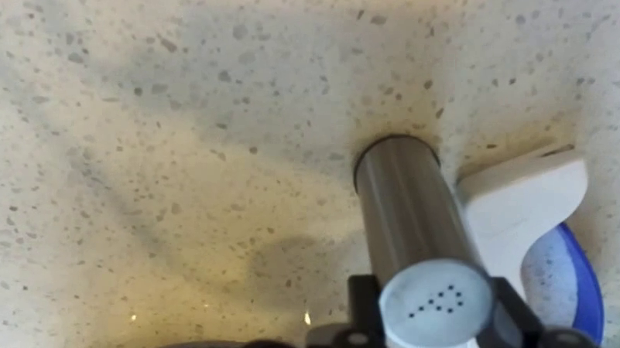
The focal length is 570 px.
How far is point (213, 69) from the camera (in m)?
0.196
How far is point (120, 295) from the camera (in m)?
0.244
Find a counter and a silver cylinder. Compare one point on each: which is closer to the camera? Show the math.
Counter: at (172, 71), depth ≈ 19.5 cm
Silver cylinder: at (408, 203), depth ≈ 17.4 cm
Compare the depths: 17.4 < 19.5
Answer: silver cylinder
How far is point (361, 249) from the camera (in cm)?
24.1
